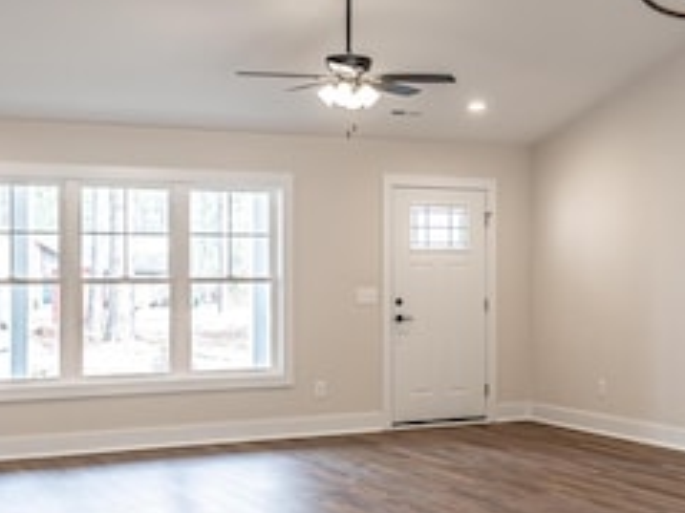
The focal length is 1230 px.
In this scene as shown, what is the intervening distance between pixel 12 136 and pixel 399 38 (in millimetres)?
2938

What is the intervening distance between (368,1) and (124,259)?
314cm

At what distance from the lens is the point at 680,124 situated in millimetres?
8610

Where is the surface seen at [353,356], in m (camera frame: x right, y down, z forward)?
(0.11, 0.82, 10.13)

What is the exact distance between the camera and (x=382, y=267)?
1023 cm

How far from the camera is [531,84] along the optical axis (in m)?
9.14

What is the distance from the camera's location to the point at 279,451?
9.14m

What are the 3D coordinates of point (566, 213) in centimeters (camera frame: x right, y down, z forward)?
(188, -37, 1021)

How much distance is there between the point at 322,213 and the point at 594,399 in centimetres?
267

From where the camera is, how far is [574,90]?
9331 millimetres

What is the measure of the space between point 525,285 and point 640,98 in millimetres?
2293

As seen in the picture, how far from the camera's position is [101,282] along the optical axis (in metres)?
9.55

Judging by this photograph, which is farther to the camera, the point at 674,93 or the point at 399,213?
the point at 399,213

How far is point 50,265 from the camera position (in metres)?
9.42

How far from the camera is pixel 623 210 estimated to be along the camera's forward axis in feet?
30.7

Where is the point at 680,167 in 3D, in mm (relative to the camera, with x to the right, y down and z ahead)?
(2436, -647, 8616)

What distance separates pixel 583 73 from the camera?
29.4ft

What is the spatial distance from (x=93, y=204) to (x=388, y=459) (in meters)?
2.95

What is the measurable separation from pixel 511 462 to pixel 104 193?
144 inches
